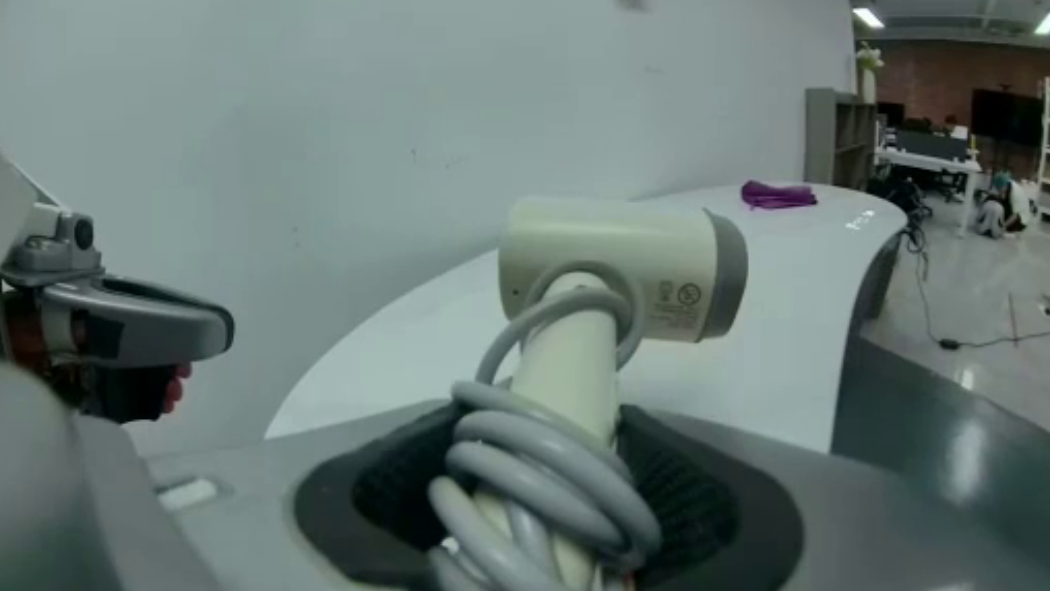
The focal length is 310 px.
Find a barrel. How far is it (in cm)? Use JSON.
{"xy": [627, 267], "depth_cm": 12.1}
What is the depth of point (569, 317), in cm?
10.7
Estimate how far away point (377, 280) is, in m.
0.558
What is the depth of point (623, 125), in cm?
70.5
